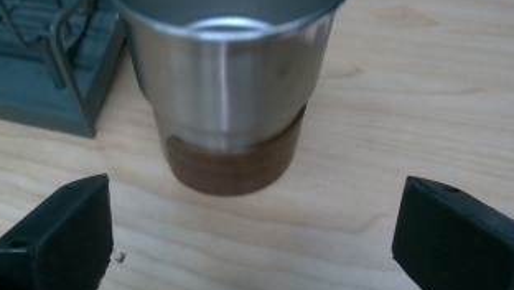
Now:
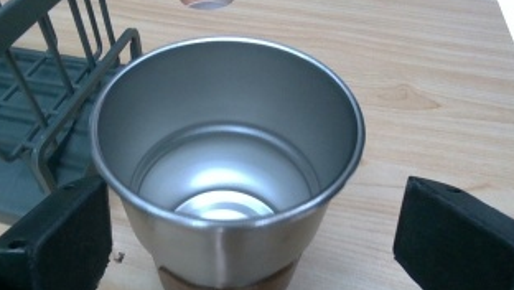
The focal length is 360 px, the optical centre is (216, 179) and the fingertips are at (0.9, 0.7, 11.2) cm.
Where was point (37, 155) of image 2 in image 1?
[54, 33]
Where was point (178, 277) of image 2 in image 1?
[185, 142]
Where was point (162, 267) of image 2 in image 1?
[170, 137]
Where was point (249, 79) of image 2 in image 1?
out of view
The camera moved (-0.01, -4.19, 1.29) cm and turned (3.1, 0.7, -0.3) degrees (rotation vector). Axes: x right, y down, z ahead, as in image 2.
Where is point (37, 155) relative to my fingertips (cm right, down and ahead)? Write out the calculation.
Match in image 1: (54, 33)
Lens distortion: small
Corrected for the turn = (54, 33) rotated by (-3.1, -0.7, 0.3) degrees = (53, 54)
Disparity in y = 54 - 155 = -101 px
Pixels from centre = 54 - 179 = -125 px
Depth = (focal length × move down - pixels from centre × move ahead) / disparity = (360 × (-4.19) - (-125) × 1.29) / (-101) = (-1508.4 - (-161.25)) / (-101) = -1347.15 / (-101) = 13.3 cm
Right of the camera = (x - centre x) × depth / focal length = (37 - 216) × 13.3 / 360 = -6.6 cm
Down from the camera = (y - centre y) × depth / focal length = (155 - 179) × 13.3 / 360 = -0.9 cm
Offset = (right, down, depth) - fingertips = (-6.6, -0.9, 13.3) - (0.9, 0.7, 11.2) = (-7.5, -1.6, 2.1) cm
Would closing now pinch that exact spot? no
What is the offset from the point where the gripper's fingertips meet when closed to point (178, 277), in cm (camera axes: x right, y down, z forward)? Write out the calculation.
Match in image 1: (185, 142)
Lens distortion: small
Corrected for the turn = (185, 142) rotated by (-3.1, -0.7, 0.3) degrees = (181, 161)
Disparity in y = 161 - 277 = -116 px
Pixels from centre = 161 - 179 = -18 px
Depth = (focal length × move down - pixels from centre × move ahead) / disparity = (360 × (-4.19) - (-18) × 1.29) / (-116) = (-1508.4 - (-23.22)) / (-116) = -1485.18 / (-116) = 12.8 cm
Right of the camera = (x - centre x) × depth / focal length = (178 - 216) × 12.8 / 360 = -1.4 cm
Down from the camera = (y - centre y) × depth / focal length = (277 - 179) × 12.8 / 360 = 3.5 cm
Offset = (right, down, depth) - fingertips = (-1.4, 3.5, 12.8) - (0.9, 0.7, 11.2) = (-2.3, 2.8, 1.6) cm
Would closing now pinch that exact spot? no
